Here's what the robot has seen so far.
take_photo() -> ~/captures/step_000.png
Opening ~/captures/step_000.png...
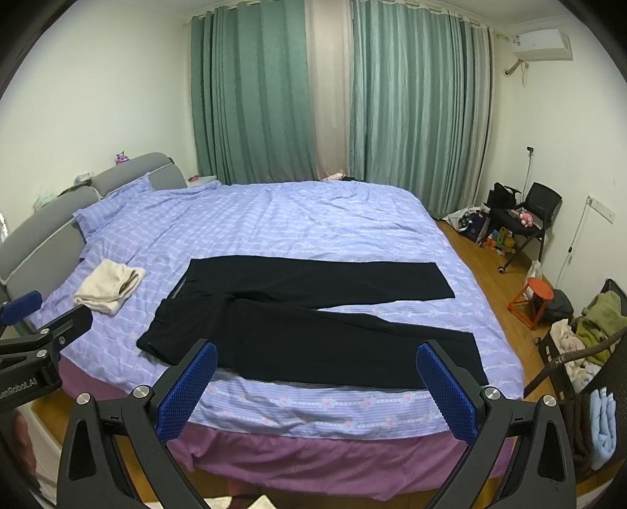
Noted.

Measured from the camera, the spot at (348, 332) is 0.588 metres away.
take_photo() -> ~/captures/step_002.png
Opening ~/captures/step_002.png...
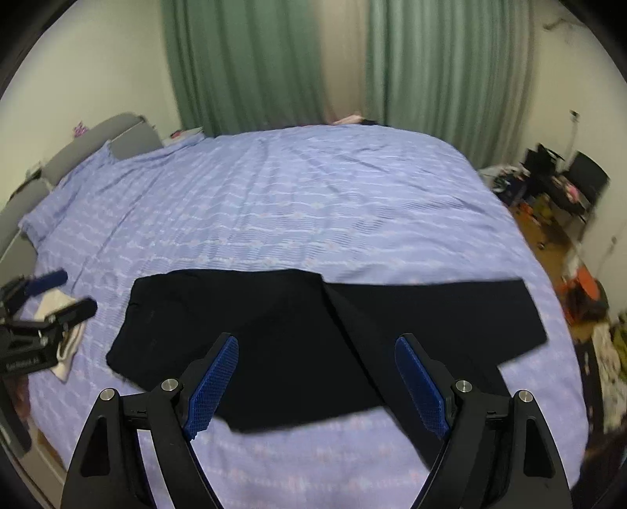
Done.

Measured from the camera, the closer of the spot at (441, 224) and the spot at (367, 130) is the spot at (441, 224).
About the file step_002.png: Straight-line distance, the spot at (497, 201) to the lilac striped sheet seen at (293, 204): 0.751 metres.
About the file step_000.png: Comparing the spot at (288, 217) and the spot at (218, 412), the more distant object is the spot at (288, 217).
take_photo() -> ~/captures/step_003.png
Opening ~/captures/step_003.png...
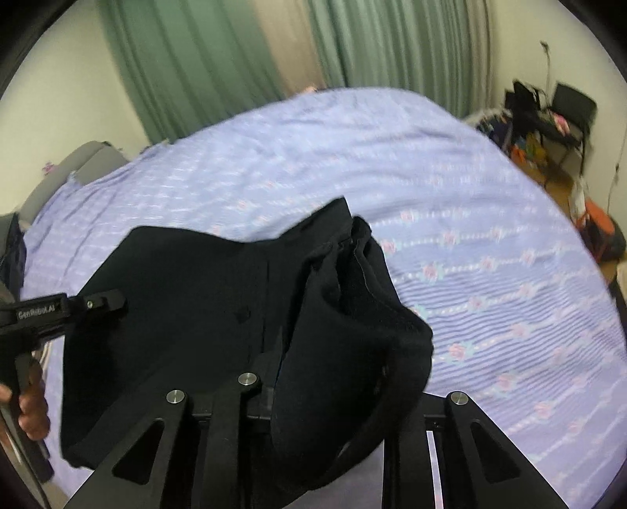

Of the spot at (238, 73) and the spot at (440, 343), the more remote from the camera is the spot at (238, 73).
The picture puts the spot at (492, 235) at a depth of 0.301 metres.
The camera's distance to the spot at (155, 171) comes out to 0.819 metres.
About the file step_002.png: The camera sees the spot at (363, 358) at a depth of 0.366 metres.
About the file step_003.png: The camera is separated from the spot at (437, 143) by 0.501 metres.
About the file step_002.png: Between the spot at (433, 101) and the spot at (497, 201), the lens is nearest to the spot at (497, 201).
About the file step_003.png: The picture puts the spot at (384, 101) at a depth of 0.805 metres.
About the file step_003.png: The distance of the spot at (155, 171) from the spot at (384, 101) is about 1.022 metres.
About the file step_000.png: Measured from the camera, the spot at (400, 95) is 1.787 metres away.
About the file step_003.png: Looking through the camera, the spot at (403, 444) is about 0.048 metres away.
